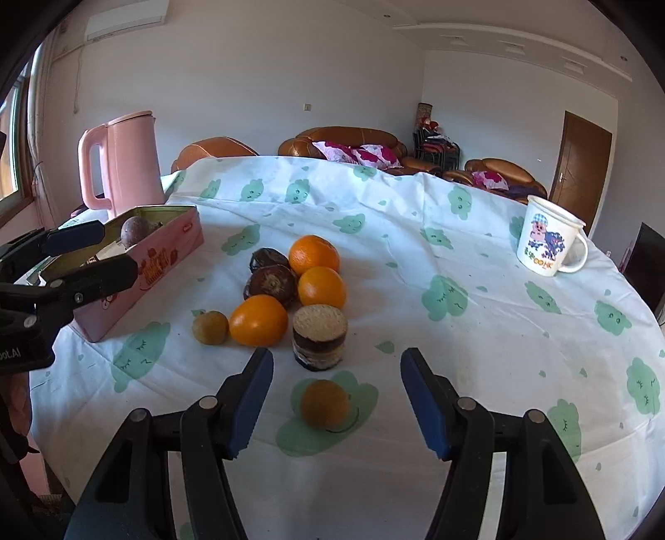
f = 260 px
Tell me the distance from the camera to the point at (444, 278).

0.236 m

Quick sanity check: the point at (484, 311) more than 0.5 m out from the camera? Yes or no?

no

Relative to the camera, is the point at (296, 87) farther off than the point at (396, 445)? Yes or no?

yes

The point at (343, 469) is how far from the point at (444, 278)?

0.194 m

